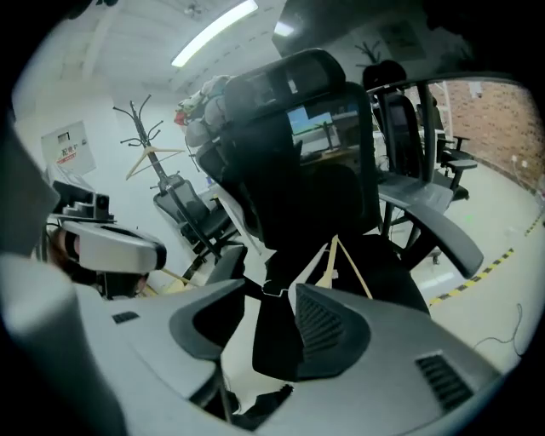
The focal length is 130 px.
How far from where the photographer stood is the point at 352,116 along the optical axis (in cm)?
28.5

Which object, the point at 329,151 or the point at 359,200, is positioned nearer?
the point at 329,151

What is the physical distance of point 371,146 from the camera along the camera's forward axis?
0.31 m

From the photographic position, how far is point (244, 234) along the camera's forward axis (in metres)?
1.16

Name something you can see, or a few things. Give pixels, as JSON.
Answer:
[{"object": "coat rack", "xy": [146, 146]}, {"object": "hanger", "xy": [332, 259]}]

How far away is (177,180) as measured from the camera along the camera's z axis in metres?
1.31

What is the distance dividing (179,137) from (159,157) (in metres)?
0.58

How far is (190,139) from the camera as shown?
39.8cm

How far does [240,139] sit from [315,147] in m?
0.23

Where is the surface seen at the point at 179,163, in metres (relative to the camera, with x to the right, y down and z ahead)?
(-1.398, -0.795, 1.598)

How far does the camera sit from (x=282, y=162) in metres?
0.38

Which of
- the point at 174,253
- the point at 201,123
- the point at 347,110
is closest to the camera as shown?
the point at 347,110

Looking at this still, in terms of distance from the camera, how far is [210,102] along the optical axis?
31.3 centimetres

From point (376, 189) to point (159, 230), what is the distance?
5.845 ft

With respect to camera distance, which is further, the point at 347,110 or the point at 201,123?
the point at 201,123

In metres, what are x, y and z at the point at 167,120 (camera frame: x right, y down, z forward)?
(-1.644, -1.495, 1.383)

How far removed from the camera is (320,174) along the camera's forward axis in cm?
38.6

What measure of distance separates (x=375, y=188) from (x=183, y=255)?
71.92 inches
